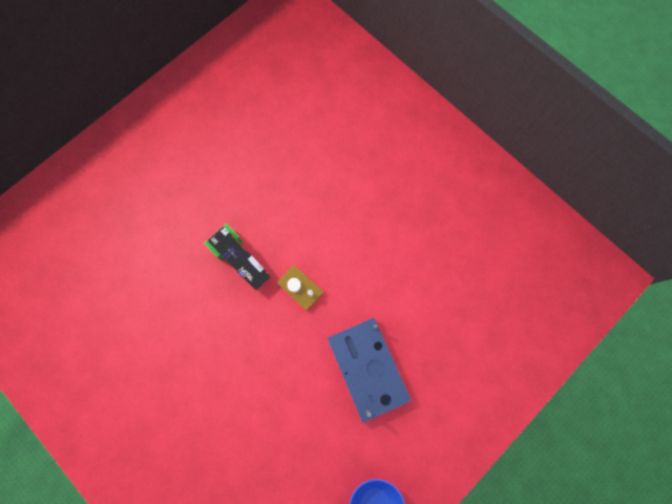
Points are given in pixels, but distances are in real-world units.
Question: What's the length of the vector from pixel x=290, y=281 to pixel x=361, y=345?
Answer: Roughly 0.201 meters.

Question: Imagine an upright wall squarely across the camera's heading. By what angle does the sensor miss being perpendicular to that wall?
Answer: Roughly 14 degrees.

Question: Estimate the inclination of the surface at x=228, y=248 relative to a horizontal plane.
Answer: Roughly 27 degrees.

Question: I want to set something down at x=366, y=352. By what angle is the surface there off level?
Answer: Roughly 0 degrees.

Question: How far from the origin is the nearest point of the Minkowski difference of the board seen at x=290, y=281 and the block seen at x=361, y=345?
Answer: Roughly 0.073 meters.

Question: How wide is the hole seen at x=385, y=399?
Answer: Roughly 0.023 meters.

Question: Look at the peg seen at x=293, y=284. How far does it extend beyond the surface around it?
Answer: Roughly 0.019 meters.

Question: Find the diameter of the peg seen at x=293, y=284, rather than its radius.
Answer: Roughly 0.027 meters.

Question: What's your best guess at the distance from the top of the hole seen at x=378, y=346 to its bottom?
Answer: Roughly 0.027 meters.

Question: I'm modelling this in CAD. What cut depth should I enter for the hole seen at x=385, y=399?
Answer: Roughly 0.024 meters.

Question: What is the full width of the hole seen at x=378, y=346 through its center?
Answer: Roughly 0.018 meters.

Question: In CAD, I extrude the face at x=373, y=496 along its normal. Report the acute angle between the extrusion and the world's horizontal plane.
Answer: Roughly 89 degrees.

